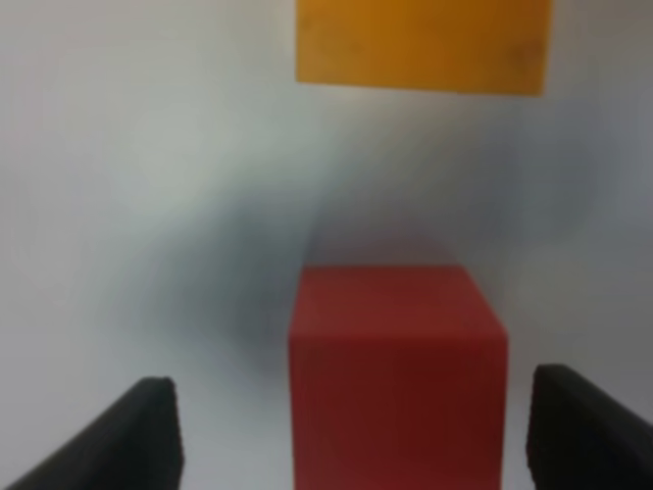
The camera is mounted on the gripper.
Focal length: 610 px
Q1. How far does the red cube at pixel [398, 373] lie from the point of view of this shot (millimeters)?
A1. The red cube at pixel [398, 373] sits about 103 mm away.

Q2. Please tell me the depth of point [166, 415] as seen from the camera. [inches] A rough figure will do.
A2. Somewhere near 4 in.

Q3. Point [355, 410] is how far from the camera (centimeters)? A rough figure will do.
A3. Approximately 10 cm.

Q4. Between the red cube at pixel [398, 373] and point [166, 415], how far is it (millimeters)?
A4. My estimate is 42 mm.

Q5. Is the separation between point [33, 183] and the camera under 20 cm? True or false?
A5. true

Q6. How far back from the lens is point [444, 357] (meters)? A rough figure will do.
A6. That's 0.10 m.

